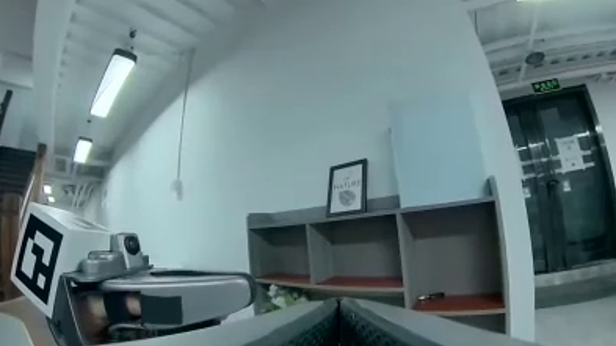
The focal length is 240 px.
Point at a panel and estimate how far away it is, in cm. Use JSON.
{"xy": [438, 149], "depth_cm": 62.6}
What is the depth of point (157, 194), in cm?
176.3
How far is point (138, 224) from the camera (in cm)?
200.4
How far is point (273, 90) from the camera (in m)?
1.130
